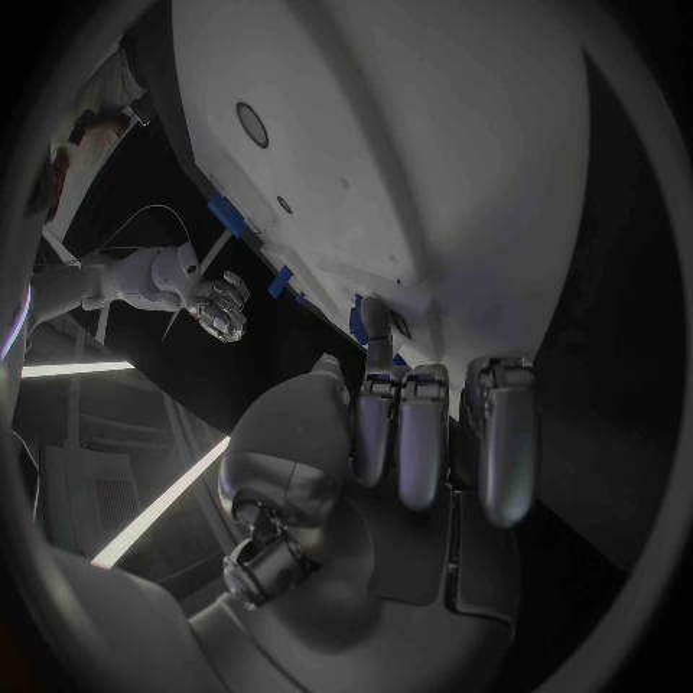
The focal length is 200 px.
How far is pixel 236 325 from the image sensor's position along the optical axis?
0.957 feet

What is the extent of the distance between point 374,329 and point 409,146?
0.295ft

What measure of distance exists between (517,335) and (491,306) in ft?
0.05

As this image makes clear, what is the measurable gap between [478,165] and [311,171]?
0.06 m

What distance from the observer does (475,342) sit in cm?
9.1

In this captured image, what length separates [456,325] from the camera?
95 mm

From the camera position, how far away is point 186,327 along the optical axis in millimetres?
999

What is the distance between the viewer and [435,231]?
6.2cm

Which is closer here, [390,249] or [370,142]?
[370,142]

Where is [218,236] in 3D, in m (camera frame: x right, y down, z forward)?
(-0.837, -0.572, 1.011)

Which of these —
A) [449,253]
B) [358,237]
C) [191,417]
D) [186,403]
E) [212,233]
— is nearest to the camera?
[449,253]

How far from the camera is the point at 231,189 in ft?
0.44

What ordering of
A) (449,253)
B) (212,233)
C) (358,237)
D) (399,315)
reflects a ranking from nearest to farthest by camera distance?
(449,253) < (358,237) < (399,315) < (212,233)

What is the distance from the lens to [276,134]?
6.0 centimetres

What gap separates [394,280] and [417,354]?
0.09 m

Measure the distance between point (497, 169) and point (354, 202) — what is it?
0.05 meters

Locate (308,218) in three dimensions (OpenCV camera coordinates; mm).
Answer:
(-25, -62, 106)

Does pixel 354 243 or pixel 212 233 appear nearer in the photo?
pixel 354 243

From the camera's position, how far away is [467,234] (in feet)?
0.17

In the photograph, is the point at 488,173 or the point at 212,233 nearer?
the point at 488,173

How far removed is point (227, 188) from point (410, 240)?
16.7 cm

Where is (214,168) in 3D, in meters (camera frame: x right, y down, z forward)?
(-0.118, -0.125, 0.119)

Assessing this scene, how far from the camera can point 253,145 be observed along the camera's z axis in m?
0.07
